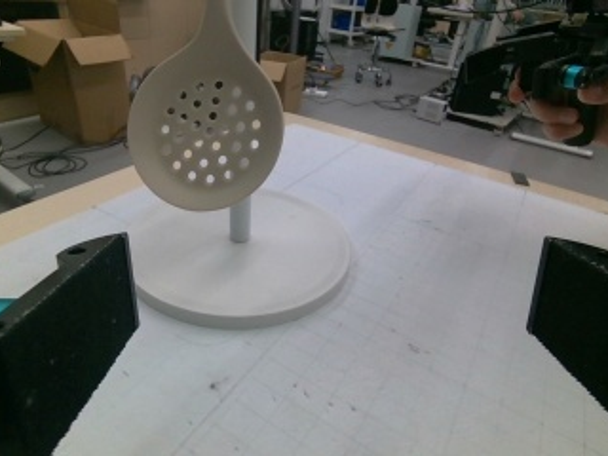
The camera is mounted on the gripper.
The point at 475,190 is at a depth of 56.3 centimetres.
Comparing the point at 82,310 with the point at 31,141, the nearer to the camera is the point at 82,310.
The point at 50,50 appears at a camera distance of 177.3 centimetres.
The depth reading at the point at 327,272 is 35.6 centimetres.
